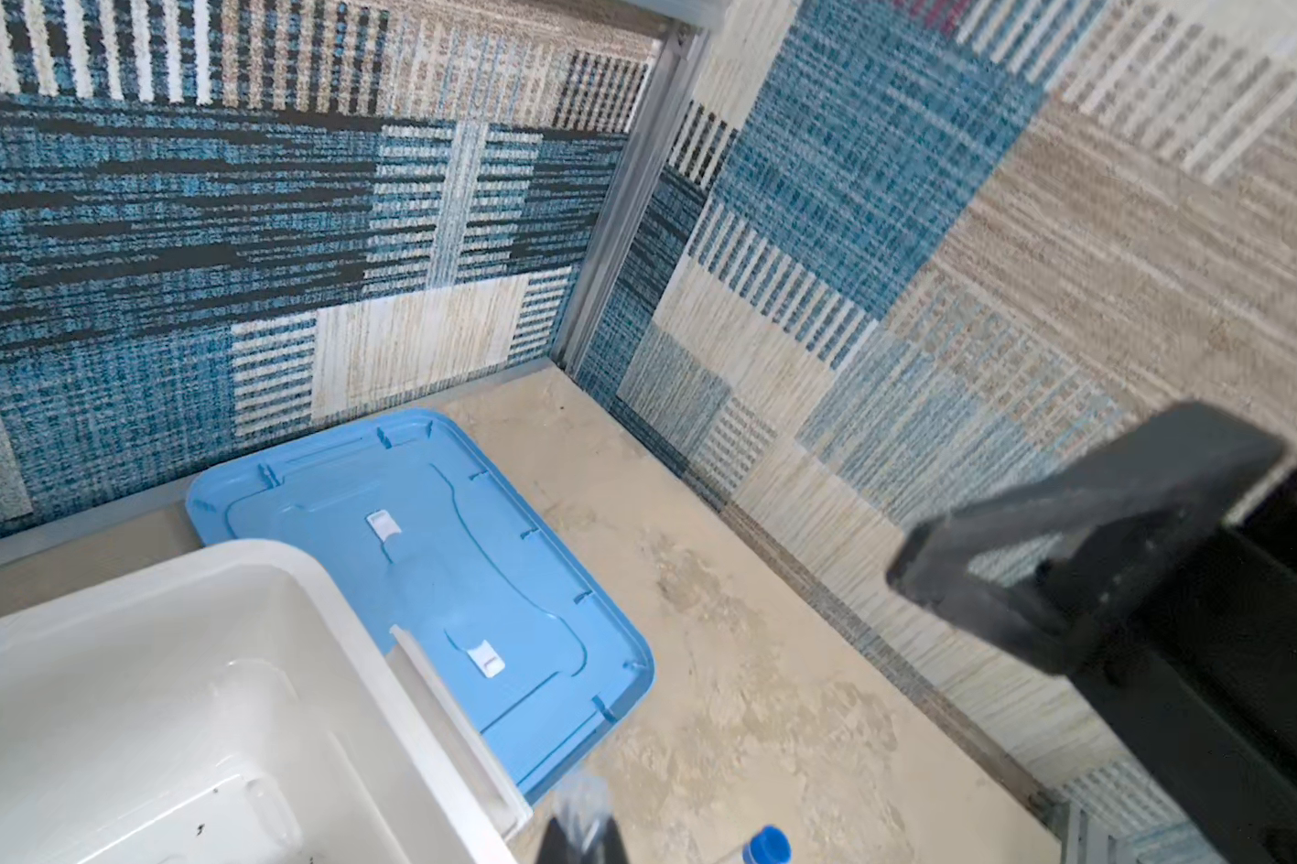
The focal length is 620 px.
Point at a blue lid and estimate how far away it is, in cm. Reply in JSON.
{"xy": [448, 563], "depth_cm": 51.6}
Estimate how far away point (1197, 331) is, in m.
0.45
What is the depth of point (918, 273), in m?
0.55
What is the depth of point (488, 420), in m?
0.66
